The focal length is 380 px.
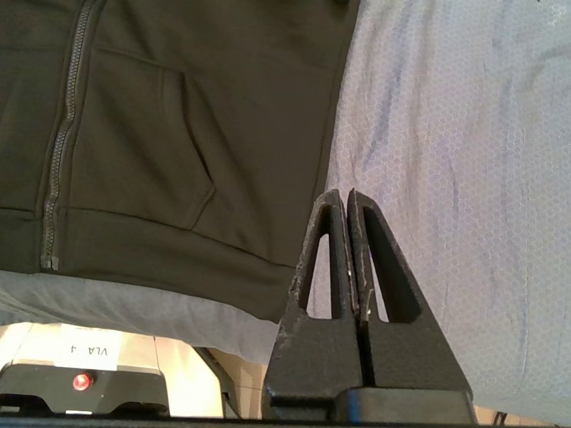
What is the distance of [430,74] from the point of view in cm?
37.1

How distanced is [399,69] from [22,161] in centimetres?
35.9

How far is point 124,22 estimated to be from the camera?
0.366 meters

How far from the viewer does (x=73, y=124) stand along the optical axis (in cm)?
35.1

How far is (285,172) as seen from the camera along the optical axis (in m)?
0.340

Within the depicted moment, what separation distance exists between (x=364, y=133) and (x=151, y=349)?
607mm

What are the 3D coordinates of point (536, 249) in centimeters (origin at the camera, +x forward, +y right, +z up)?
(33.6, 23.3, -3.3)

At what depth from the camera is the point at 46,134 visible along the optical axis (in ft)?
1.148

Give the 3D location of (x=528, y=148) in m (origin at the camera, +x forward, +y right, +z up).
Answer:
(0.356, 0.238, 0.064)

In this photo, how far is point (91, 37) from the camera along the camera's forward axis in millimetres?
360

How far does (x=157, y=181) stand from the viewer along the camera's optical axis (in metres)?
0.343

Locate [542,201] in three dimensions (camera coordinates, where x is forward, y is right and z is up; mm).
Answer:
(345, 244, 12)

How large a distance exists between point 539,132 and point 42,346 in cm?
86.1

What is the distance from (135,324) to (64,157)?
164 mm

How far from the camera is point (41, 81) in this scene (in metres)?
0.359

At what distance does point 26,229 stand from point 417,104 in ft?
1.221

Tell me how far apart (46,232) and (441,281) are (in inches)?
13.68

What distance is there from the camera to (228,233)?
1.093ft
